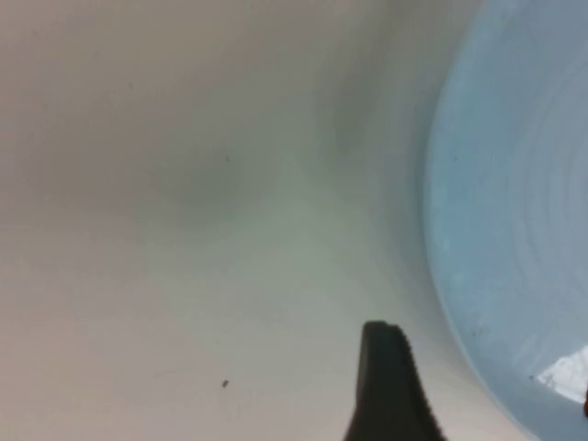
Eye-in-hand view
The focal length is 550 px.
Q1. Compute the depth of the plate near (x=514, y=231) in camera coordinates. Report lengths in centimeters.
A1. It's about 16.0 cm away.

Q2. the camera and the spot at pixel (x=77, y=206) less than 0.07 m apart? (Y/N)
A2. N

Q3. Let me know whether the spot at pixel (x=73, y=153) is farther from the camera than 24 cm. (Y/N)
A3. N

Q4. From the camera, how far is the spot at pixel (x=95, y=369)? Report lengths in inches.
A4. 5.4 in or so.

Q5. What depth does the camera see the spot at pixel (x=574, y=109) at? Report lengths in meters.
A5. 0.159 m.

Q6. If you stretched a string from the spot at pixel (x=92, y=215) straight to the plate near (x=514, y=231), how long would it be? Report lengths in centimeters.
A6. Best guess: 11.5 cm.

